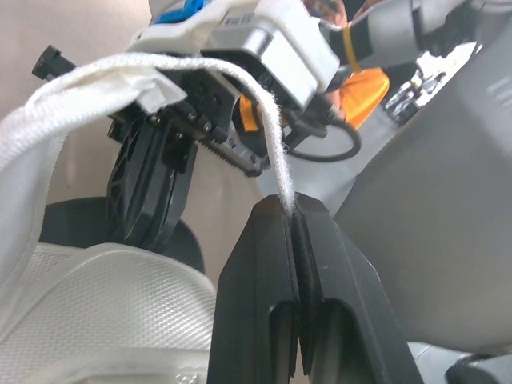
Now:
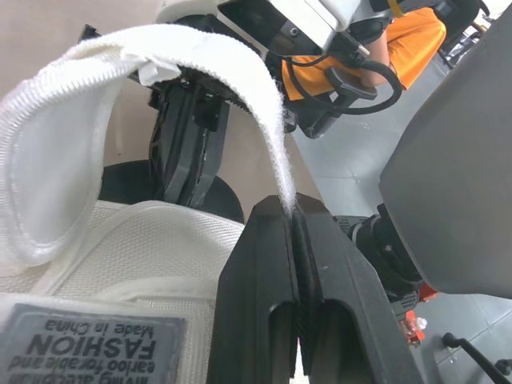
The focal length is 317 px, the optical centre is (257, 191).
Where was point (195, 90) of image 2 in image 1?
[166, 128]
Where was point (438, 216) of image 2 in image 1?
[389, 263]
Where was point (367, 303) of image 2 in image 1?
on the gripper
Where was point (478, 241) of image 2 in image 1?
[426, 289]
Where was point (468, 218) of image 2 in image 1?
[417, 266]
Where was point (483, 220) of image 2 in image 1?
[431, 270]
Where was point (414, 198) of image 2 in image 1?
[368, 244]
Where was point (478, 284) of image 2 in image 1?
[424, 331]
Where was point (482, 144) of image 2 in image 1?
[431, 199]
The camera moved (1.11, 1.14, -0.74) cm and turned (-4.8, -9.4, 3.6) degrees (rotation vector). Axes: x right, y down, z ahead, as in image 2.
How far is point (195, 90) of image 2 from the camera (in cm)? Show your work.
Match in image 1: (166, 128)
Lens distortion: small
Corrected for the turn = (166, 128) rotated by (4.8, 9.4, -3.6) degrees = (215, 107)
Shift in x = 215 − 195 = 20 px
Pixels from centre = 215 − 257 = -42 px
Depth = (focal length × move right − pixels from centre × move ahead) ÷ shift = (317 × 1.11 − (-42) × (-0.74)) ÷ 20 = (351.87 − 31.08) ÷ 20 = 320.79 ÷ 20 = 16.0 cm
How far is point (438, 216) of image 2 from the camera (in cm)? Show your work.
Match in image 1: (389, 263)
Lens distortion: small
Corrected for the turn = (389, 263) rotated by (4.8, 9.4, -3.6) degrees = (456, 230)
Shift in x = 456 − 438 = 18 px
Pixels from centre = 456 − 257 = 199 px
Depth = (focal length × move right − pixels from centre × move ahead) ÷ shift = (317 × 1.11 − 199 × (-0.74)) ÷ 18 = (351.87 − (-147.26)) ÷ 18 = 499.13 ÷ 18 = 27.7 cm
